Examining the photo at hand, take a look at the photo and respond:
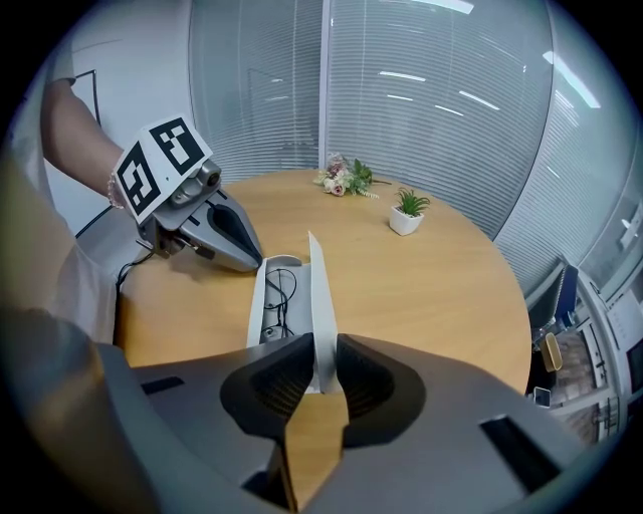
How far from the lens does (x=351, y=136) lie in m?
0.640

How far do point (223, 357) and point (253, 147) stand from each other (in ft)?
3.924

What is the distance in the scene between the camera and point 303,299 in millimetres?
181

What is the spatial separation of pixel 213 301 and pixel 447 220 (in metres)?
0.594

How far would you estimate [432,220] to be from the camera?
14.45 inches

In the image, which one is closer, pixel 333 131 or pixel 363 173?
pixel 363 173

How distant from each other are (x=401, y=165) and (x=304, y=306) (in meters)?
0.817

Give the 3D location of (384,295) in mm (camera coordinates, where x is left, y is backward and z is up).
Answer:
(-84, -193, -52)

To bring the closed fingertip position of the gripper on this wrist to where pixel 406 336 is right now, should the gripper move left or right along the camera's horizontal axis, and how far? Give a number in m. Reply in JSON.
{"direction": "right", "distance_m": 0.105}

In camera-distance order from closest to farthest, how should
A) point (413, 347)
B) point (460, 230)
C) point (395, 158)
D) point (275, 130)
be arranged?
point (413, 347) < point (460, 230) < point (395, 158) < point (275, 130)

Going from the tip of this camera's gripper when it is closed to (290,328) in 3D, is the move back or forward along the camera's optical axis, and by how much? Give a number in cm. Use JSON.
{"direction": "forward", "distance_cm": 4.6}

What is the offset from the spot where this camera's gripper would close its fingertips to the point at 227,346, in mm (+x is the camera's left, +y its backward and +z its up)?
(96, -27, -44)

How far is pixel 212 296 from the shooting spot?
176 mm

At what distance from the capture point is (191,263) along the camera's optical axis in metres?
0.218

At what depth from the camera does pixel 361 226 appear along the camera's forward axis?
318mm

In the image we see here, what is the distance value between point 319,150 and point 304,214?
1.972ft

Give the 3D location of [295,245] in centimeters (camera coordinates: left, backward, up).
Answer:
(4.7, -26.4, 2.1)

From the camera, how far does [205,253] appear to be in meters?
0.149

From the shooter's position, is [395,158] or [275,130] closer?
[395,158]

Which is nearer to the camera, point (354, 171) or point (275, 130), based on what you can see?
point (354, 171)

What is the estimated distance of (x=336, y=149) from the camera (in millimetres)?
706

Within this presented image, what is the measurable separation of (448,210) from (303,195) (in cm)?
52.0

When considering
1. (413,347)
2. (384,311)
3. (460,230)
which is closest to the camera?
(413,347)

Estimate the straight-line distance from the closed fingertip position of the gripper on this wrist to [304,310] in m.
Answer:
0.065

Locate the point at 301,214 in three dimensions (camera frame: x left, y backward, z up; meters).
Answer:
(0.049, -0.351, 0.103)

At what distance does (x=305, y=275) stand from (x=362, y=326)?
3.92 inches

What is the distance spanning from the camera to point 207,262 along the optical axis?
0.221 metres
